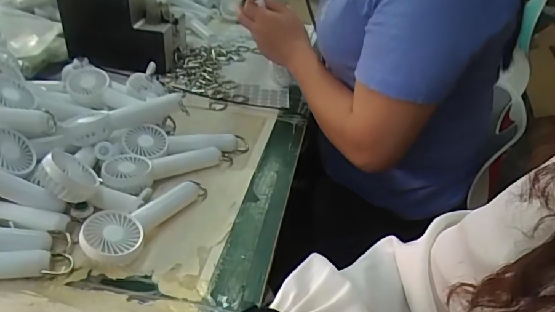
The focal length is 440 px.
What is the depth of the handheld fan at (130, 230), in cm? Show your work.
Edge pixels: (79, 238), (207, 193)
Actual size ~ 14.6 cm
Size in the image = sqrt((207 - 79)**2 + (238 - 193)**2) = 136 px
Distance = focal length * actual size / size in the image = 440 * 14.6 / 136 = 47.2 cm
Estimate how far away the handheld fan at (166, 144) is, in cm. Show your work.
Edge pixels: (120, 142), (246, 142)
Actual size ~ 16.9 cm
Size in the image = 246 - 120 = 126 px
Distance = focal length * actual size / size in the image = 440 * 16.9 / 126 = 59.0 cm
